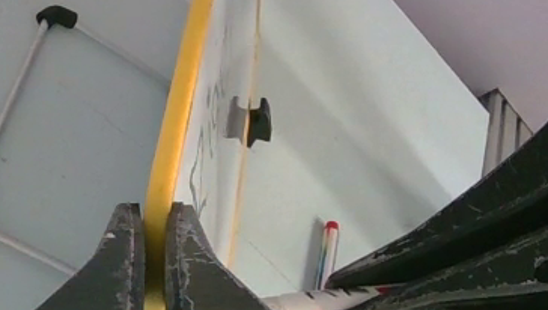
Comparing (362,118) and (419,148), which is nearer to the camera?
(362,118)

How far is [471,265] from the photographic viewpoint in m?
0.238

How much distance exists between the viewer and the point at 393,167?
1.925ft

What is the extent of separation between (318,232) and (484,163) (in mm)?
319

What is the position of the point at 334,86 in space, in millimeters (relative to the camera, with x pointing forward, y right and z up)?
(578, 50, 60)

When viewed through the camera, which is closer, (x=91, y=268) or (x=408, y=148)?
(x=91, y=268)

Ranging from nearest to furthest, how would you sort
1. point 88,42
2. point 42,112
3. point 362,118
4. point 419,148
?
point 42,112
point 88,42
point 362,118
point 419,148

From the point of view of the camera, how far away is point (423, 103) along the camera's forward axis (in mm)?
690

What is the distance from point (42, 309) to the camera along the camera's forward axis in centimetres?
8.4

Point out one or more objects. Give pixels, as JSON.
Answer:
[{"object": "black clip", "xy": [258, 122]}]

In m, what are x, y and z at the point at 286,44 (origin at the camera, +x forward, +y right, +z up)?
(0.551, 0.008, 0.093)

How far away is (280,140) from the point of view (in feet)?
1.589

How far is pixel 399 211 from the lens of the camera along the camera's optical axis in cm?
56.0

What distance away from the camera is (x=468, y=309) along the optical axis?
25.0cm

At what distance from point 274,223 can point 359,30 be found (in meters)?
0.291

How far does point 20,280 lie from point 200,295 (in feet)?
0.758

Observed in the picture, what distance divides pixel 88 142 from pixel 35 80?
0.045m

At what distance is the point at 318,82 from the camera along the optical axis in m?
0.562
